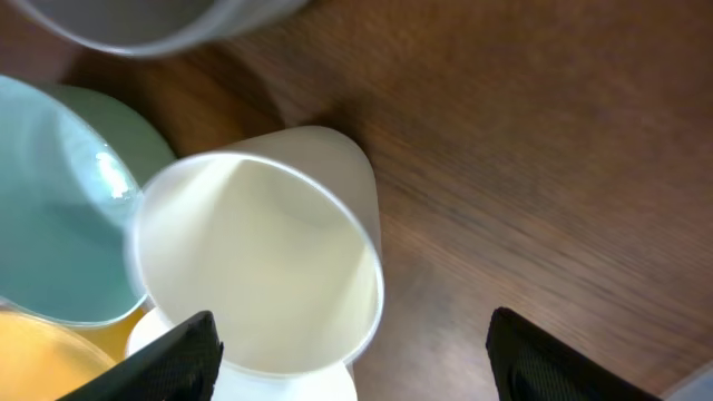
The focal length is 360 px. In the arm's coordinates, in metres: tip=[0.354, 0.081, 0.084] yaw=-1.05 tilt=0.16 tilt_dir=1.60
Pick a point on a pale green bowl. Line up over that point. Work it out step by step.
Pale green bowl: at (78, 139)
Going straight down, the gripper lands at: (361, 295)
Error right in the picture ≈ -0.160 m
Error up in the picture ≈ 0.026 m
Picture right, in the arm's axes = (cos(yaw), sin(yaw)) = (cos(-1.05), sin(-1.05)) = (0.498, -0.867)
Picture up, in the arm's axes = (-sin(yaw), cos(yaw)) = (0.867, 0.498)
Move = error right × picture right + error up × picture up = -0.160 × (0.498, -0.867) + 0.026 × (0.867, 0.498) = (-0.057, 0.152) m
Goal = tip + move = (0.354, 0.081) + (-0.057, 0.152) = (0.297, 0.233) m
Distance to move = √((-0.057)² + 0.152²) = 0.162 m
Lined up to begin with (within 0.02 m)? 0.162 ≥ 0.02, so no
